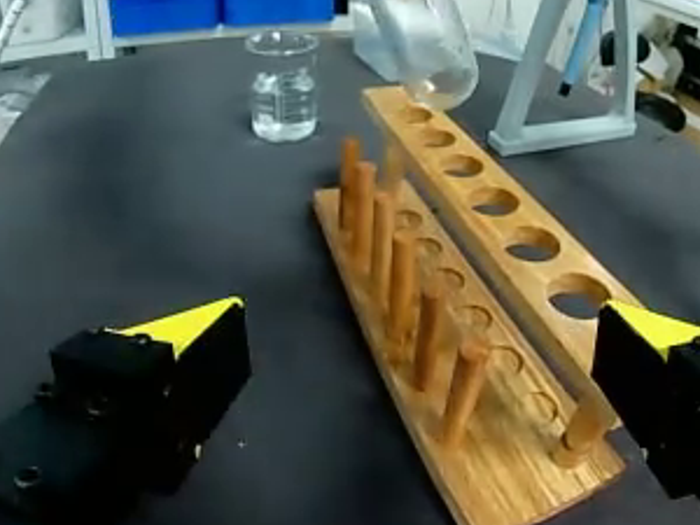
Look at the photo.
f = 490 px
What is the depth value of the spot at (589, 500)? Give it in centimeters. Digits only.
17.1
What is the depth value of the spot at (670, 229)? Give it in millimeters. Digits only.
307
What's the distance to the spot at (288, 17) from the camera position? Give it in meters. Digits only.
1.599
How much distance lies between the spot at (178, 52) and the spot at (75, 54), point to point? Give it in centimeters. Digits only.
155.4
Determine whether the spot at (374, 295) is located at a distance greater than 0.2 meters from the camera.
Yes.
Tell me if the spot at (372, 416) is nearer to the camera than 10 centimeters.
No.
